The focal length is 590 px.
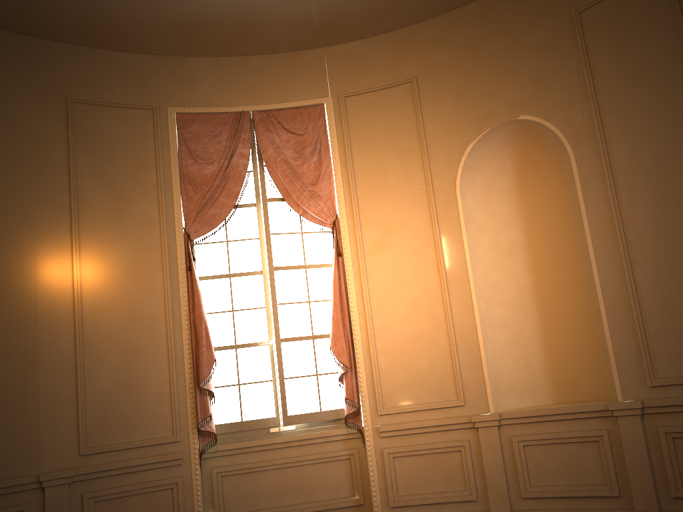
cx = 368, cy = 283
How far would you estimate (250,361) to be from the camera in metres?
5.03

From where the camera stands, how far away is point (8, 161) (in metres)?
4.42

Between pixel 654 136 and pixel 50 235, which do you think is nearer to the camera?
pixel 654 136

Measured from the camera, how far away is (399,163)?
505 cm

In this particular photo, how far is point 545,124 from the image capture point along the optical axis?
14.9 feet

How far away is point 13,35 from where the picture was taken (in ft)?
15.2

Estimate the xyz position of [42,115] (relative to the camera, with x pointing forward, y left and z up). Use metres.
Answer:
(4.63, 2.56, 1.31)

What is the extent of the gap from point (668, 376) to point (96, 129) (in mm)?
4686

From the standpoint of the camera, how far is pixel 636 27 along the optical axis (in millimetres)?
4118

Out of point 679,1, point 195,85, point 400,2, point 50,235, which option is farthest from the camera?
point 195,85

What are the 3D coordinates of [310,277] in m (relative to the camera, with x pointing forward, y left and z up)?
(5.17, 0.51, 0.05)

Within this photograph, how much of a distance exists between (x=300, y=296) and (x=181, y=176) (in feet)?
4.69

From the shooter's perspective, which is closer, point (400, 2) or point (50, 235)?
point (50, 235)

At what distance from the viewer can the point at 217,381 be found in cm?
498

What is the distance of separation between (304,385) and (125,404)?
1390mm

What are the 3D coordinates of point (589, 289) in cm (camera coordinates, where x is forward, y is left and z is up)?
(456, -170, -5)

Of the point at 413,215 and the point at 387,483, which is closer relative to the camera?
the point at 387,483

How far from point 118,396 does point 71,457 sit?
0.51 m

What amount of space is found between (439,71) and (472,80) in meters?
0.31

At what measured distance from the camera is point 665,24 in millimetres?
3967

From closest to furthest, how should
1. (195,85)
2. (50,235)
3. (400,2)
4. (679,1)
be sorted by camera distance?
(679,1)
(50,235)
(400,2)
(195,85)

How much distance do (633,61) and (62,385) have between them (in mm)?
4684

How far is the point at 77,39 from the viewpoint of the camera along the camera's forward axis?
4829mm
